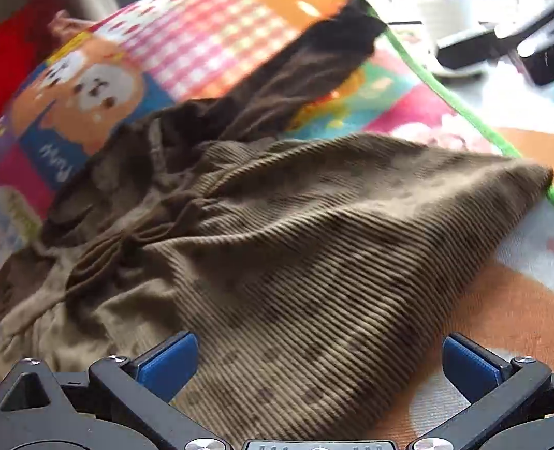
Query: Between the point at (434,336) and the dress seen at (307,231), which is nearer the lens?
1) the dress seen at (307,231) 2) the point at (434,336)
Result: 2)
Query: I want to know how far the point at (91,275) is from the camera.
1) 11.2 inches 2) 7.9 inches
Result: 1)
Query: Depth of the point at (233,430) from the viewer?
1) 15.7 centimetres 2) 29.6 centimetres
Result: 1)
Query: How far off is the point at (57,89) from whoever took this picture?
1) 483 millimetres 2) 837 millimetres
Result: 1)
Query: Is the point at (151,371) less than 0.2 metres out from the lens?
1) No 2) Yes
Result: 2)
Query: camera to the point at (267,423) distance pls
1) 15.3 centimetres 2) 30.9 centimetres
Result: 1)
